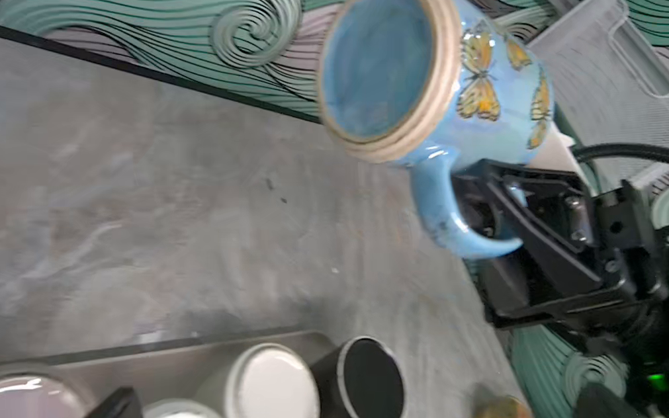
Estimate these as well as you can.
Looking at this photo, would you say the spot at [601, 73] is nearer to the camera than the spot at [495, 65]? No
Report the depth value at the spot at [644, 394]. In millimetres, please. About 286 millimetres
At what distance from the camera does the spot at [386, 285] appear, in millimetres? About 650 millimetres
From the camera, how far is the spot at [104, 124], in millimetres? About 494 millimetres
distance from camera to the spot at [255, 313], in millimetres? About 495 millimetres
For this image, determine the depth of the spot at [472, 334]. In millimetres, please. About 717 millimetres
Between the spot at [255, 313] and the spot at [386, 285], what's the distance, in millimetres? About 221 millimetres
